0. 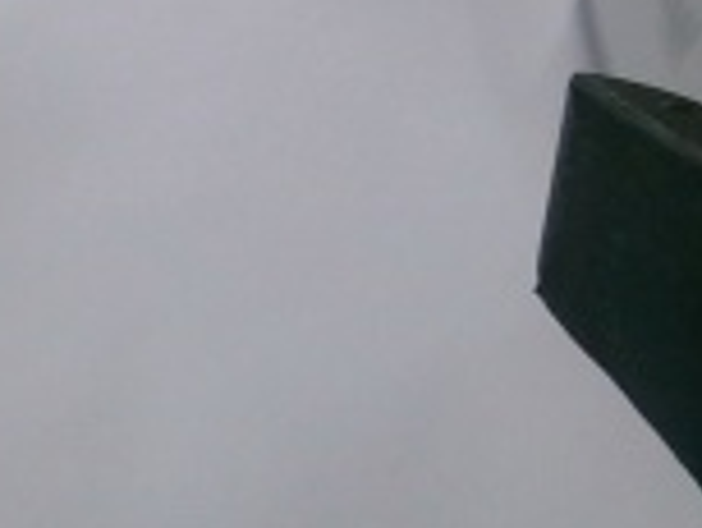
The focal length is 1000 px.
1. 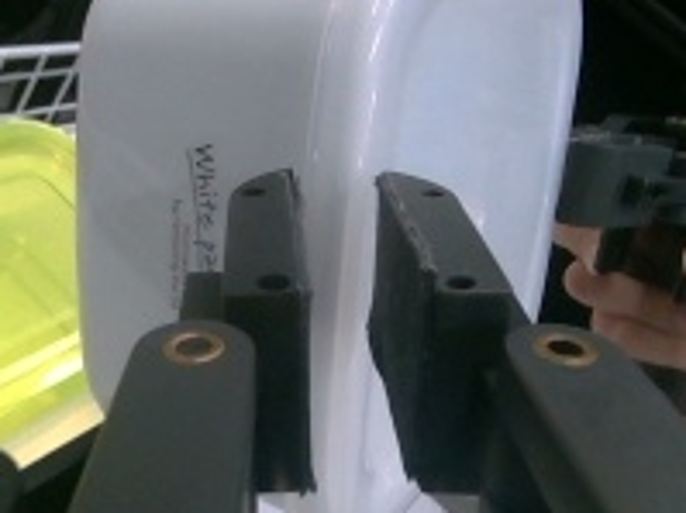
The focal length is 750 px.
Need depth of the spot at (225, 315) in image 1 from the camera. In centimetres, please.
8.1 cm
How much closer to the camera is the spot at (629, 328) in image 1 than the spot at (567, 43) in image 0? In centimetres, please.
6.1 cm
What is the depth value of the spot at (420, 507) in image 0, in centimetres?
25.2 cm
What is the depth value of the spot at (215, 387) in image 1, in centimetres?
6.9 cm
